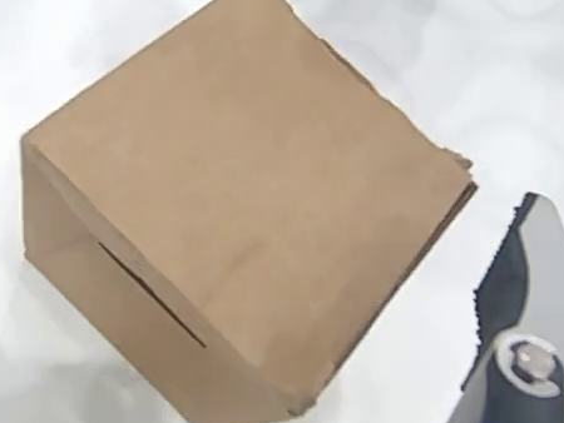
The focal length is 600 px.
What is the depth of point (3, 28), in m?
0.228
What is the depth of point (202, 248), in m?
0.132
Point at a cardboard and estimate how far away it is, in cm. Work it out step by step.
Location: (229, 203)
Edge pixels: (93, 84), (366, 327)
Apparent size = sqrt((366 - 93)^2 + (327 - 84)^2) = 365 px
Actual size ≈ 8.4 cm
Depth = focal length * actual size / apparent size = 600 * 8.4 / 365 = 13.8 cm
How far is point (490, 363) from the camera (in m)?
0.084
